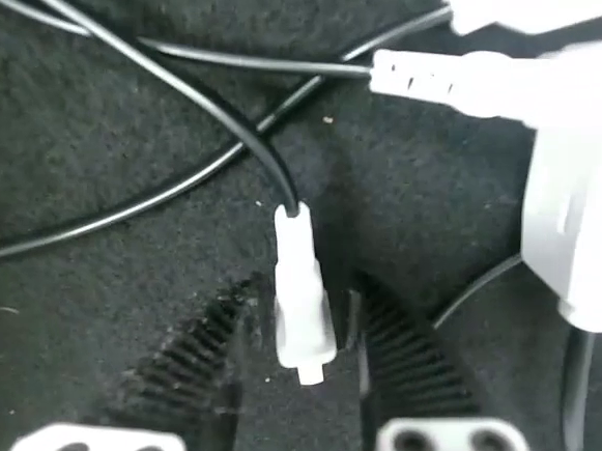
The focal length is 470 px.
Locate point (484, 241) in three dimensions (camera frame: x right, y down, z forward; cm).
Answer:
(4.7, 0.4, 12.2)

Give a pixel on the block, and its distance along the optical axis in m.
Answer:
[584, 213], 0.088 m

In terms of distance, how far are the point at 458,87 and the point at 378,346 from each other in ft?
0.18

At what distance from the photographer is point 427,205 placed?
0.12m

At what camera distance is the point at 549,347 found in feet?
0.45

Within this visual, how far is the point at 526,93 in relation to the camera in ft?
0.28

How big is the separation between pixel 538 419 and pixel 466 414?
3.35 inches

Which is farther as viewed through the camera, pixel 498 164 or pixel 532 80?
pixel 498 164

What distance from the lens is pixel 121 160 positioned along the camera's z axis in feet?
0.38

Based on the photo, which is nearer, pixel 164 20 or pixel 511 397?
pixel 164 20

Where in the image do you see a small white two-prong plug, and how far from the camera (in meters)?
(302,296), 0.110 meters

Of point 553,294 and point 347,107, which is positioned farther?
point 553,294

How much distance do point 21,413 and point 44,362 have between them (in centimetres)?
2.6

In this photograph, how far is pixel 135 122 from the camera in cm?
11.0

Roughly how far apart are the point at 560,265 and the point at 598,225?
0.044 feet

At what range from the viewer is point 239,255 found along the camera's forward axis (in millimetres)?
126

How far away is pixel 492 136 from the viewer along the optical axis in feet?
0.36

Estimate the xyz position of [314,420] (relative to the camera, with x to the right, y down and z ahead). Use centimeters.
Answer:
(0.4, 6.3, 15.3)

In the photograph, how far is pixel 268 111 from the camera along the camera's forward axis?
0.11 m
